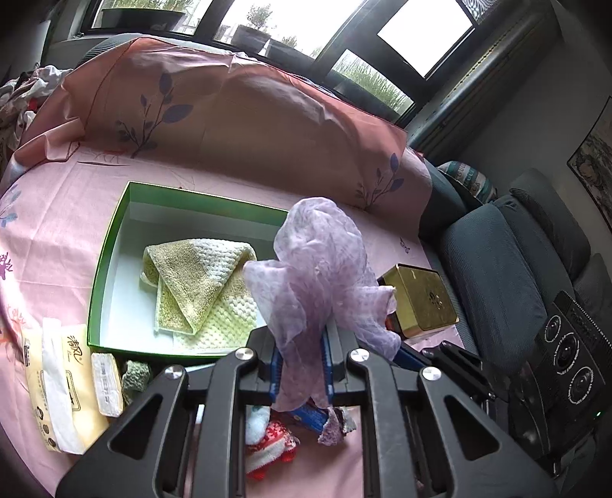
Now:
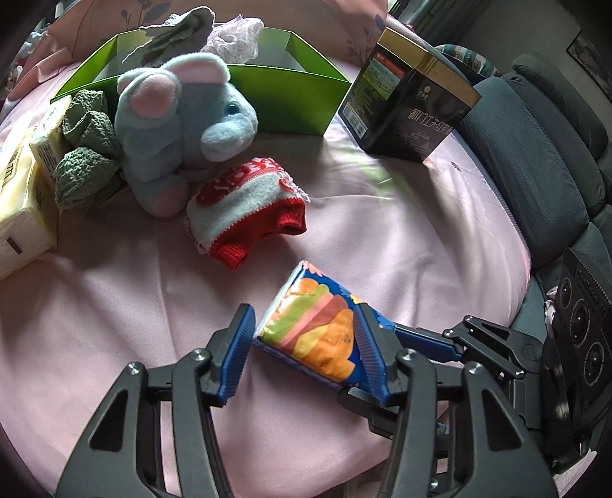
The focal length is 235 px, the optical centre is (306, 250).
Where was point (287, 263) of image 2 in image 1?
[282, 466]
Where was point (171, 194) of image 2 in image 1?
hidden
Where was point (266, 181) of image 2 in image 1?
[278, 445]
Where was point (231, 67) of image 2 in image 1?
hidden
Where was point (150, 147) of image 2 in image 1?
hidden
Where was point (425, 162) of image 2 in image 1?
hidden
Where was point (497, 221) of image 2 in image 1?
hidden
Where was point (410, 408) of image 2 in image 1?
on the gripper
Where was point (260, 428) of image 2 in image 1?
out of view
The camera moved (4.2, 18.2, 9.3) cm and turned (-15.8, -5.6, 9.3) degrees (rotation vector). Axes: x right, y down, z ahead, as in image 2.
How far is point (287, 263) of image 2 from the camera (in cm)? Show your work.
Same point in image 1: (282, 466)
Lens distortion: too large to triangulate
Estimated depth ≈ 15.2 cm
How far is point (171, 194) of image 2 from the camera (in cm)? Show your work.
Same point in image 1: hidden, so can't triangulate
Estimated depth ≈ 12.8 cm
